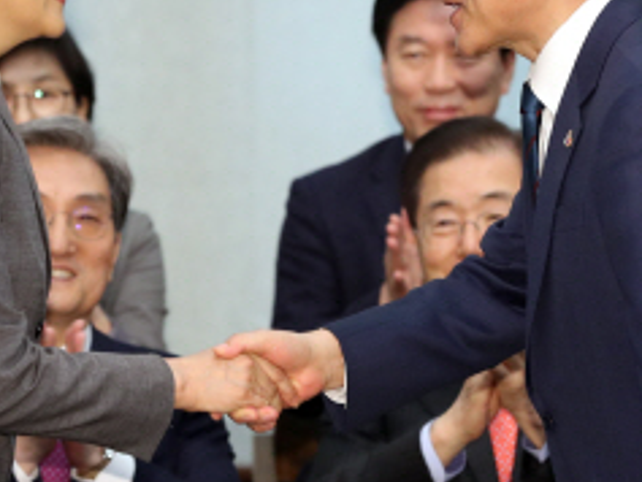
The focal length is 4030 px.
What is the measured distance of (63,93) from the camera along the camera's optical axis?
326 inches

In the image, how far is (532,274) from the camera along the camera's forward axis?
15.1 feet

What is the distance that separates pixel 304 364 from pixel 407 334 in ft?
0.51

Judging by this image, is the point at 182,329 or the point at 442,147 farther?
the point at 182,329

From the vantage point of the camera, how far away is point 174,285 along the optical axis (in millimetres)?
10029

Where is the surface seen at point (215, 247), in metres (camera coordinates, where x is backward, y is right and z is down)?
(-10.04, -0.26, 0.02)

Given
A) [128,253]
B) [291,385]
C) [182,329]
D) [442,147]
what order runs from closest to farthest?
1. [291,385]
2. [442,147]
3. [128,253]
4. [182,329]

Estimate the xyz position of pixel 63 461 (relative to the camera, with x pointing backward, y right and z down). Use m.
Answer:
(-6.29, -0.40, 0.34)

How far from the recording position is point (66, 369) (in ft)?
14.1

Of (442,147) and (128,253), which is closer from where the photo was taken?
(442,147)

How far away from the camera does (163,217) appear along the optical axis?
32.7 feet

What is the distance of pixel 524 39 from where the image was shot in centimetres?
484

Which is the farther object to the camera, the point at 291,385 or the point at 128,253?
the point at 128,253

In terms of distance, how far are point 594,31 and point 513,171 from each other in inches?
88.1

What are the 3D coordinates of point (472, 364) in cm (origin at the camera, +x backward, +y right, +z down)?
(-544, 20, 17)

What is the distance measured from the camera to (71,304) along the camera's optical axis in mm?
6662

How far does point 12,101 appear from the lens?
8245 millimetres

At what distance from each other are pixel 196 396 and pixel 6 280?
33.4 inches

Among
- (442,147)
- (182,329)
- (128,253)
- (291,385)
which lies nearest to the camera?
(291,385)

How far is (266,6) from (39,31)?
552 centimetres

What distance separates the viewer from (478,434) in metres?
6.06

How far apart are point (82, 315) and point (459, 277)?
1450 mm

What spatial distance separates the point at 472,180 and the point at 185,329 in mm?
3244
